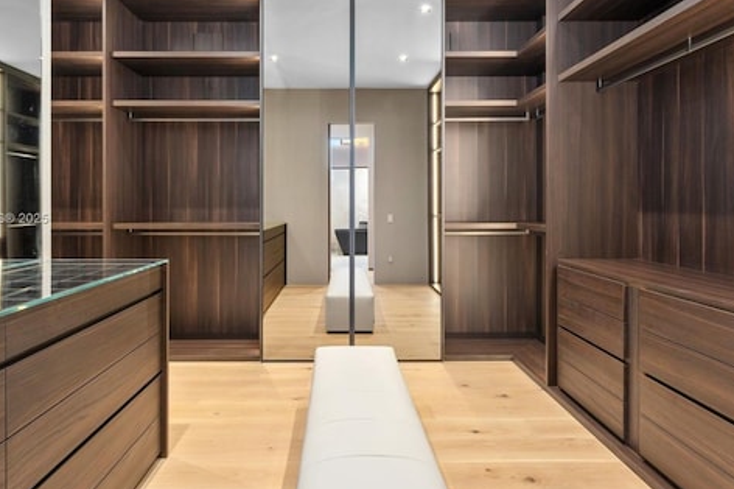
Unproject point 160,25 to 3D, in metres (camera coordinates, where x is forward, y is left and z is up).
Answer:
(4.00, 1.74, 1.85)

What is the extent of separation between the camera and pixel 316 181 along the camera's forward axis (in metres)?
3.79

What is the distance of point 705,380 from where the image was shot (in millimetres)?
1898

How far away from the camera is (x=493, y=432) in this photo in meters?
2.64

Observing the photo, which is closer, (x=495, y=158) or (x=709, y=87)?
(x=709, y=87)

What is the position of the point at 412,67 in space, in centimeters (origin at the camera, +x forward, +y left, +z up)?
(374, -35, 136)

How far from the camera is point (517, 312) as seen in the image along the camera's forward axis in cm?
430

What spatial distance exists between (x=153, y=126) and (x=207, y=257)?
1.21 m

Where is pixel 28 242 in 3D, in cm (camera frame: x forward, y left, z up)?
(237, 167, 1)

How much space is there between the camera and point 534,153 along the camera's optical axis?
13.7ft

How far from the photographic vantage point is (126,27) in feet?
12.3

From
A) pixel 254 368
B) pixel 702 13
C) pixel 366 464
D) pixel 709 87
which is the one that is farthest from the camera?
pixel 254 368

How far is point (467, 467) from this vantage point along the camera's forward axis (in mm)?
2274

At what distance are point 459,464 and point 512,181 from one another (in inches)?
102

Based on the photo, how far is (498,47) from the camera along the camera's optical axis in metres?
4.12

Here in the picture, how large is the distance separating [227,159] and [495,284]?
8.27 ft

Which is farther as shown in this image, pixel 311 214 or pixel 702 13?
pixel 311 214

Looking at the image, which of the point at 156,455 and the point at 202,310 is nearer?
the point at 156,455

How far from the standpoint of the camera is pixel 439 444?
8.16ft

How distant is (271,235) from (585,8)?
255cm

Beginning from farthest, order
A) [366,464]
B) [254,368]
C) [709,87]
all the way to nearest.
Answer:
[254,368] > [709,87] > [366,464]

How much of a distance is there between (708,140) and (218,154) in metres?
3.39

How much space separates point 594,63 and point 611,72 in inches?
13.8
